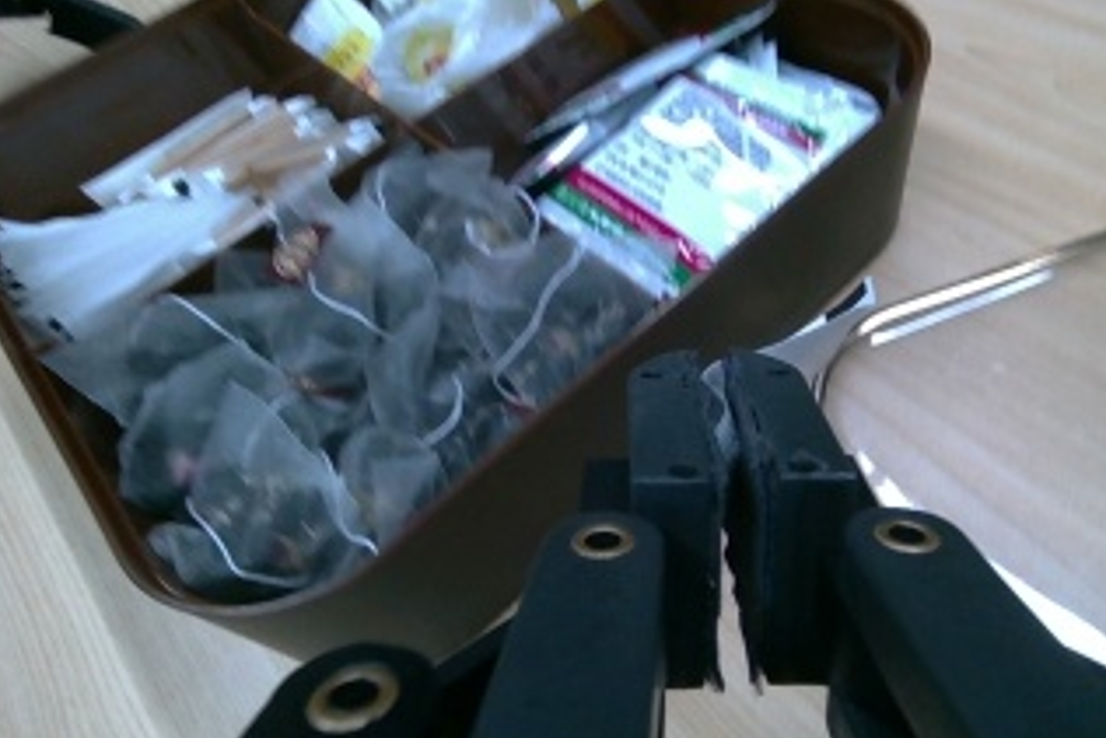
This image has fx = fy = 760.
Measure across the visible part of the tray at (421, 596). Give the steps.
Physical size ~ 25.5 cm
Opposite edges: (70, 460), (907, 14)
Apparent size = sqrt((907 - 70)**2 + (460 - 14)**2) = 948 px
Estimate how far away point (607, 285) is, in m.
0.197
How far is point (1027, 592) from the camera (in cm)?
19.0
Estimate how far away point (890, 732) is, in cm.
6.6
